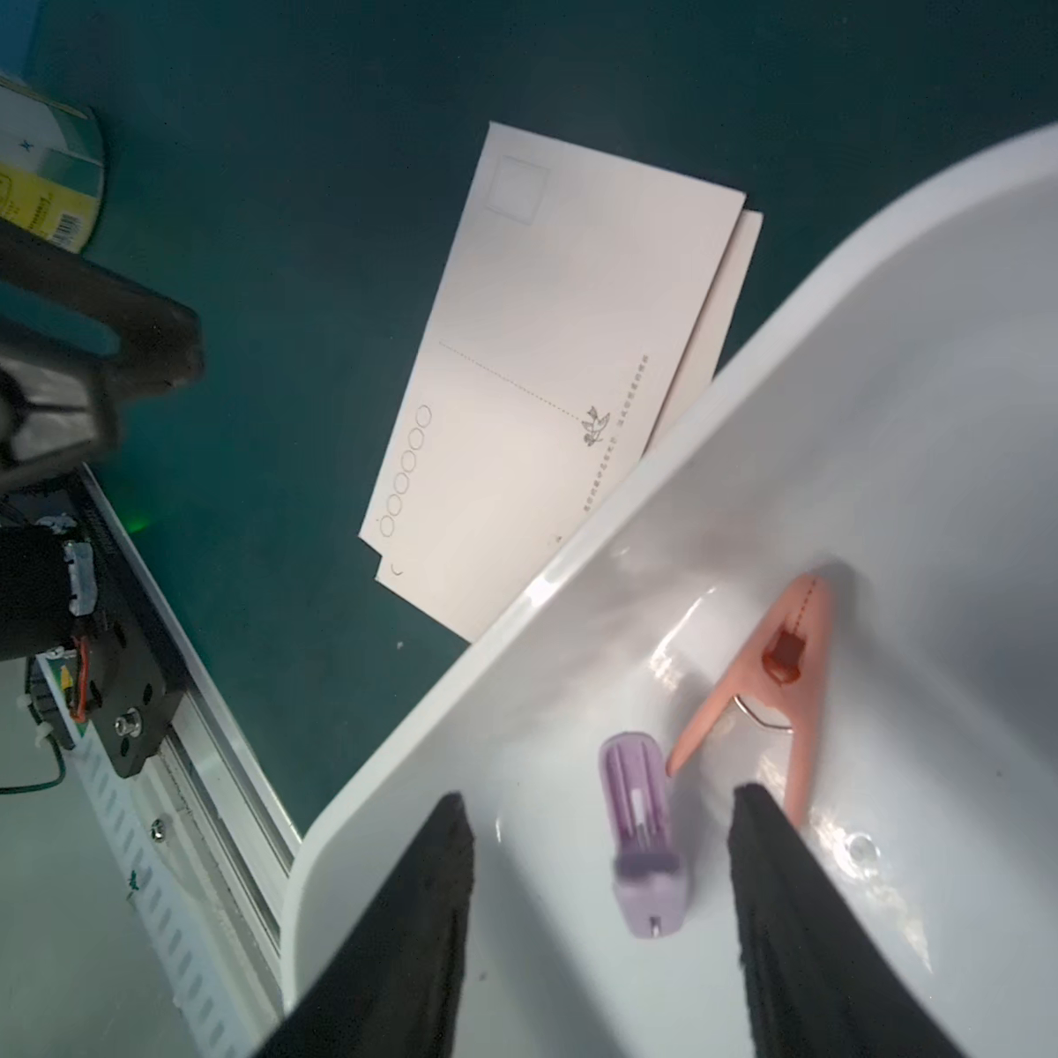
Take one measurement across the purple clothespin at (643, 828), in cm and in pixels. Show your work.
True size: about 5.0 cm
Opposite edges: (633, 732), (656, 936)
Size in the image = sqrt((656 - 633)^2 + (936 - 732)^2) = 205 px
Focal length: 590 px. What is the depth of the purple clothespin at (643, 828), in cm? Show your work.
Distance = focal length * true size / size in the image = 590 * 5.0 / 205 = 14.4 cm
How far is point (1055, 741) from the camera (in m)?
0.123
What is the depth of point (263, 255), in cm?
25.1
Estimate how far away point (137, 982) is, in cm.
29.8
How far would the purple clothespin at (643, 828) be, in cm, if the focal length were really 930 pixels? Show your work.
Distance = focal length * true size / size in the image = 930 * 5.0 / 205 = 22.7 cm
